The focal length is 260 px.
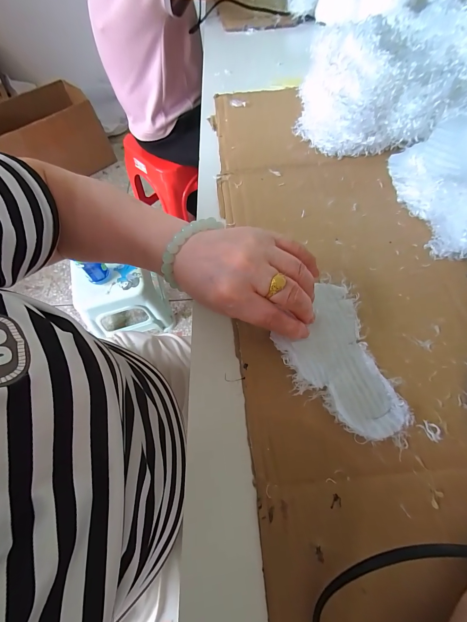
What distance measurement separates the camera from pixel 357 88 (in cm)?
31.7

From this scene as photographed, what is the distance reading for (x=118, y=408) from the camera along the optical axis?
183 millimetres

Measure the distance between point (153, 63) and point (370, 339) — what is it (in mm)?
851

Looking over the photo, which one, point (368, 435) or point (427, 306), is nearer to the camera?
point (368, 435)

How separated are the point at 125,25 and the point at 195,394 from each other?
849 millimetres

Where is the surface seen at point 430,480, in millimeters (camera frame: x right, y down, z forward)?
(144, 124, 192)

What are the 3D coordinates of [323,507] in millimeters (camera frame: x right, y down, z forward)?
(64, 139, 187)

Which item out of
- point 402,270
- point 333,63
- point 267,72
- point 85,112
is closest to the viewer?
point 402,270

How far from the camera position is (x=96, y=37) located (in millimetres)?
659

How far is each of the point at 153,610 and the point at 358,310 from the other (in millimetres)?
409

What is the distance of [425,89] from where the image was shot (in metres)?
0.31

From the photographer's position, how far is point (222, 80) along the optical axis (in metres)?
0.49

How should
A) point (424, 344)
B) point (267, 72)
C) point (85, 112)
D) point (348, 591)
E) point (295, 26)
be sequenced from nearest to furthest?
point (348, 591), point (424, 344), point (267, 72), point (295, 26), point (85, 112)

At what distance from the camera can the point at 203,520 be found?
1.021 feet

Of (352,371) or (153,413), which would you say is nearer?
(352,371)

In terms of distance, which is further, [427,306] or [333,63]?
[333,63]

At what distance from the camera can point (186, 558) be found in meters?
0.28

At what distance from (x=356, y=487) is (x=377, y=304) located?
15.6 centimetres

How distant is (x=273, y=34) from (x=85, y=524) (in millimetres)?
836

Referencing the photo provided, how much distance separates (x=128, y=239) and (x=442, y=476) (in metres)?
0.32

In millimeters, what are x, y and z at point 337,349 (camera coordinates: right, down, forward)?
(90, 33, 229)

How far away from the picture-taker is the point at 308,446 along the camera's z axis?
8.07 inches

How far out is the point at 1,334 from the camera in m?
0.15
